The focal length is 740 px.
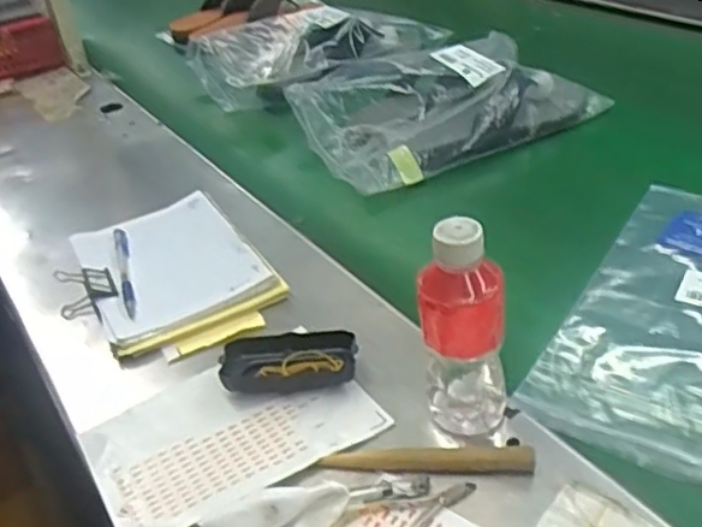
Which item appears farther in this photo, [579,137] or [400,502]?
[579,137]

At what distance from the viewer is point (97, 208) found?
1.170 meters

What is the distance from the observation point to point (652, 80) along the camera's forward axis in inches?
41.42

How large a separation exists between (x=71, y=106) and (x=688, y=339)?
101.1 cm

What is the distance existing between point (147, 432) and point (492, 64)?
0.635 metres

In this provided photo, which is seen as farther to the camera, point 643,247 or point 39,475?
point 39,475

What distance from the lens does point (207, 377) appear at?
62.4 centimetres

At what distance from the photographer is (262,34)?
1.224 metres

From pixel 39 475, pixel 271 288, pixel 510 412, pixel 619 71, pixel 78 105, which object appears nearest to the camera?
pixel 510 412

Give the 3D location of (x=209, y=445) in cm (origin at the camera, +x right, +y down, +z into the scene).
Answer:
(-10.7, 13.8, 56.1)

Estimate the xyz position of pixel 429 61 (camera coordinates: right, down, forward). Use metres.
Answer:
(0.106, -0.270, 0.992)

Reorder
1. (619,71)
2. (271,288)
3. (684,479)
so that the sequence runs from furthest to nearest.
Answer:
1. (619,71)
2. (271,288)
3. (684,479)

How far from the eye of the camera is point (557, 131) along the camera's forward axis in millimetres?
955

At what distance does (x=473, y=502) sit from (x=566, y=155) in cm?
53.6

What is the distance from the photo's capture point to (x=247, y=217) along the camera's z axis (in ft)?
2.739

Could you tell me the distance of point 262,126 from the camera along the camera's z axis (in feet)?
3.803

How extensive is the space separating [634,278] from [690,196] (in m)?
0.163

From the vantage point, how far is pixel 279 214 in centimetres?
84.8

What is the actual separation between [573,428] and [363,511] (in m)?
0.171

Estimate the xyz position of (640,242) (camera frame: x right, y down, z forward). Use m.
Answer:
(0.288, -0.021, 0.736)

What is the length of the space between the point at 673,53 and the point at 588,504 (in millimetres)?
884

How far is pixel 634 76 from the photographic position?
3.519 ft

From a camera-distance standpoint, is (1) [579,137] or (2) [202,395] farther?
(1) [579,137]
